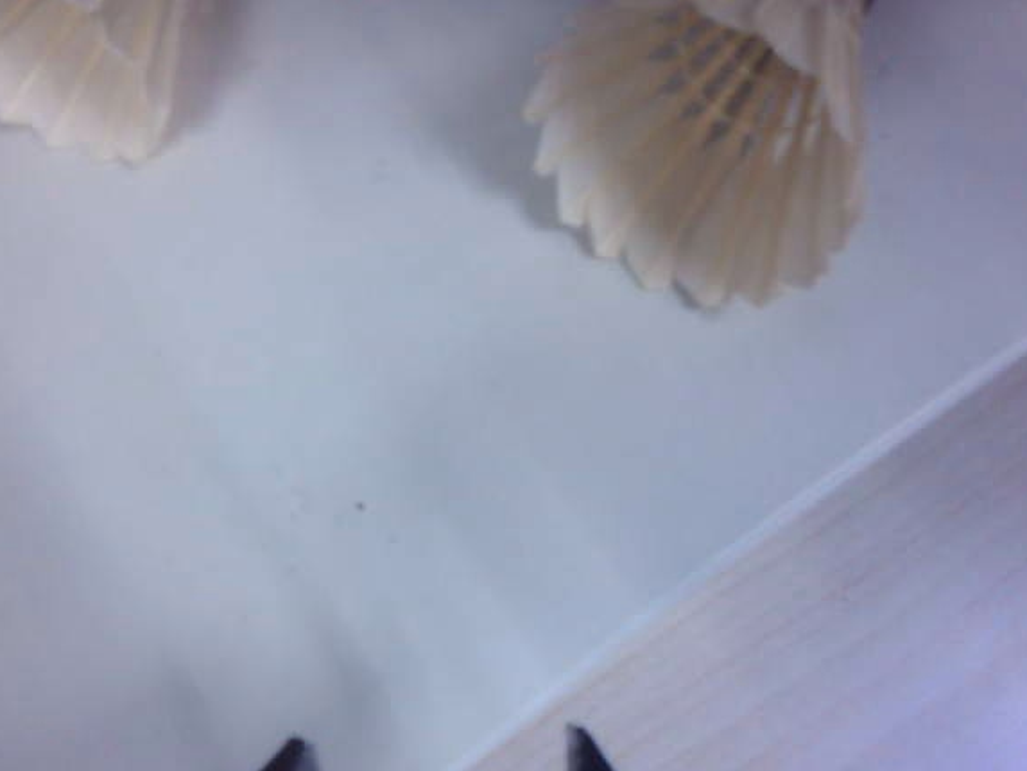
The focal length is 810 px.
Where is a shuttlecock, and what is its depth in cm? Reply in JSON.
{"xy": [703, 119], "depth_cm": 18.1}
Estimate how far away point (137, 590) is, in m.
0.166
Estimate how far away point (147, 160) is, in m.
0.189
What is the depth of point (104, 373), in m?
0.178
